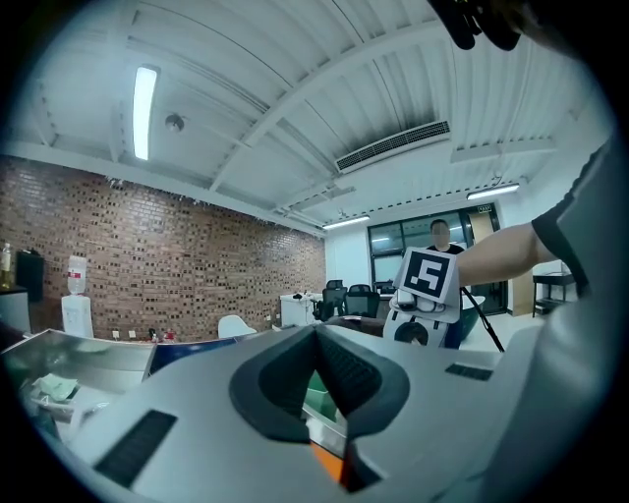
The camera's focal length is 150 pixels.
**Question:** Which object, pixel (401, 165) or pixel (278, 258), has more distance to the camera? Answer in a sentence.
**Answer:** As for pixel (401, 165) and pixel (278, 258), the farther away is pixel (278, 258).

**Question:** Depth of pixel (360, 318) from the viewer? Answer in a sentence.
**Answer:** Pixel (360, 318) sits 0.72 m from the camera.

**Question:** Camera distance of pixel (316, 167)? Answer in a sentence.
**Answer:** The depth of pixel (316, 167) is 2.67 m.

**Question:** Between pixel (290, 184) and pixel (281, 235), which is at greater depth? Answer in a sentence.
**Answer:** Between pixel (290, 184) and pixel (281, 235), the greater distance from the camera belongs to pixel (281, 235).

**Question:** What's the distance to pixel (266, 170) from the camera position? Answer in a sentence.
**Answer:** The range from the camera to pixel (266, 170) is 2.72 m.

